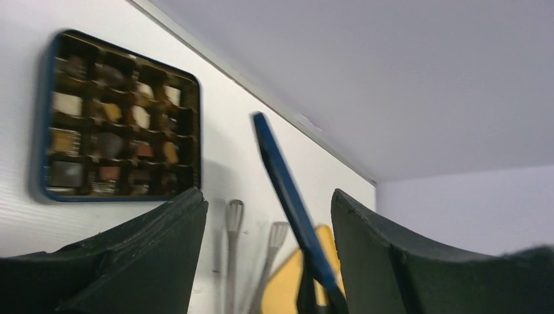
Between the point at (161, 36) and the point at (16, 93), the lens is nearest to the point at (16, 93).
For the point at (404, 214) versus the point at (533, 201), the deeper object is the point at (404, 214).
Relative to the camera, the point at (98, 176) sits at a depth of 0.318 m.
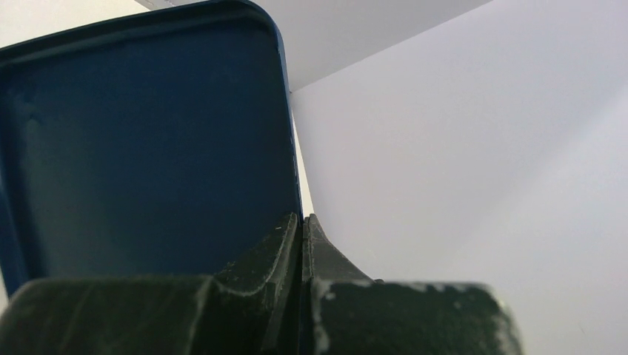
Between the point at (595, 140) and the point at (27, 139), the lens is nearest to the point at (27, 139).
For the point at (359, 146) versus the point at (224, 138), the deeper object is the point at (359, 146).
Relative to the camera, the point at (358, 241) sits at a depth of 0.901 m.
